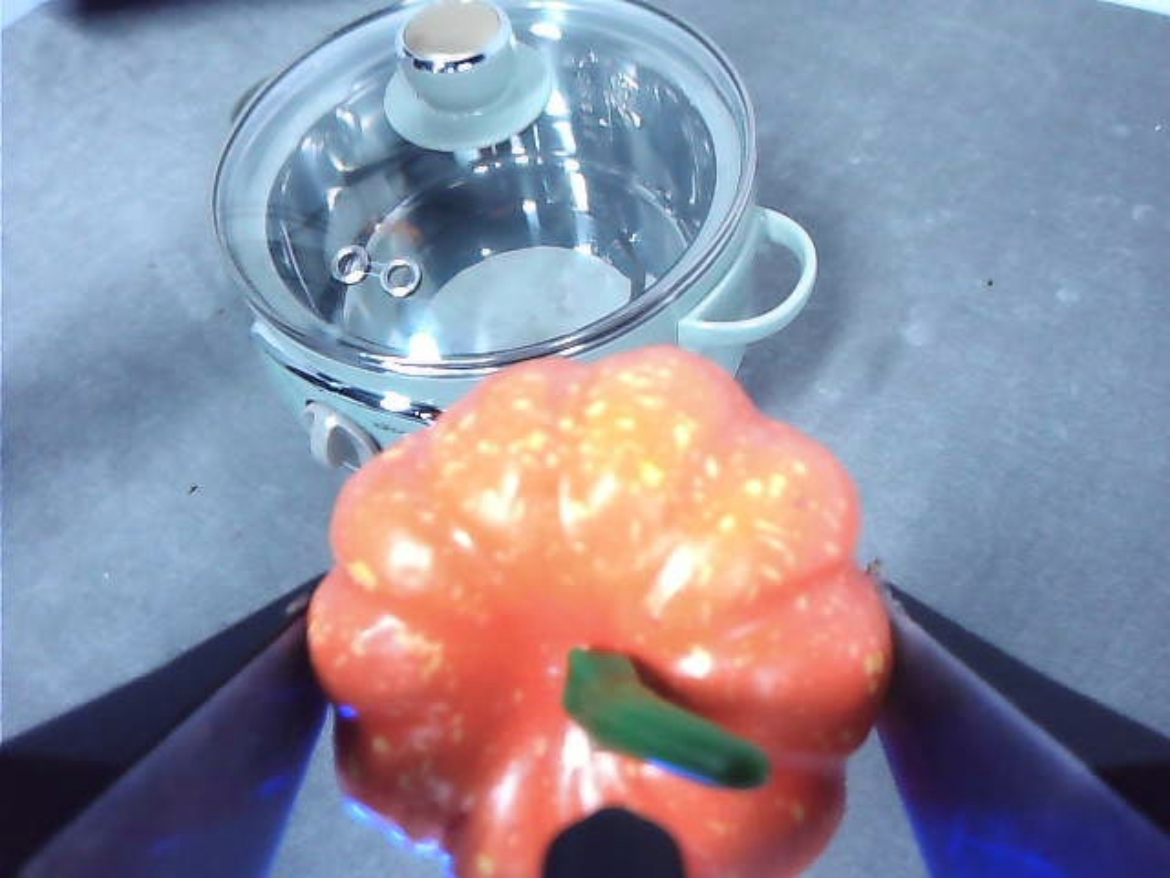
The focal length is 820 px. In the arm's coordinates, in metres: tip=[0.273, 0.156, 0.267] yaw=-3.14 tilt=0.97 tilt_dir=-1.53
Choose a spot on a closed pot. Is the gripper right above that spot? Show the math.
Closed pot: at (483, 203)
Spot straight below the gripper: (598, 595)
Error right in the image ≈ -0.080 m
Error up in the image ≈ 0.338 m
Image right, in the arm's axes = (cos(yaw), sin(yaw)) = (cos(-3.14), sin(-3.14)) = (-1.000, -0.002)
Image up, in the arm's axes = (-sin(yaw), cos(yaw)) = (0.002, -1.000)
Move = error right × image right + error up × image up = -0.080 × (-1.000, -0.002) + 0.338 × (0.002, -1.000) = (0.081, -0.338) m
Target = tip + move = (0.273, 0.156) + (0.081, -0.338) = (0.354, -0.182) m
Length of the move = √(0.081² + (-0.338)²) = 0.348 m
Lined up (within 0.02 m)? 0.348 ≥ 0.02, so no
